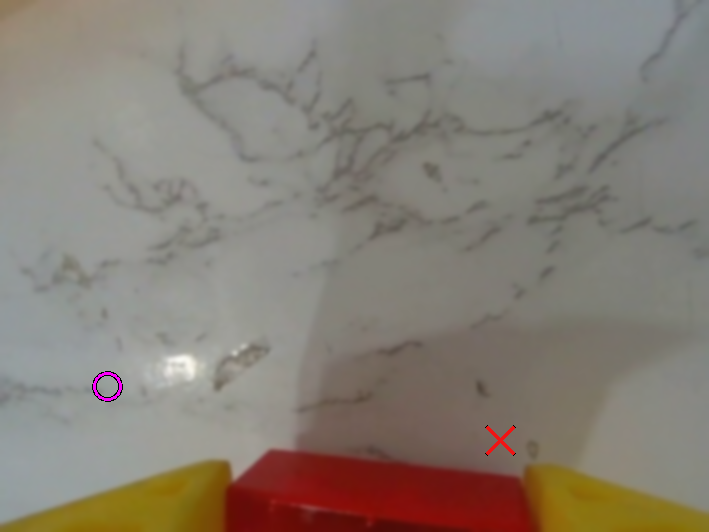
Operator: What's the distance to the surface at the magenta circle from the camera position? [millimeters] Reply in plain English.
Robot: I'd estimate 119 millimetres.
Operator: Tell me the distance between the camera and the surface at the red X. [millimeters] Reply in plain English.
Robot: It's about 100 millimetres away.
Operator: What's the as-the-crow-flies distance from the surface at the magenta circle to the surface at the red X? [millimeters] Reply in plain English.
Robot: Best guess: 83 millimetres.
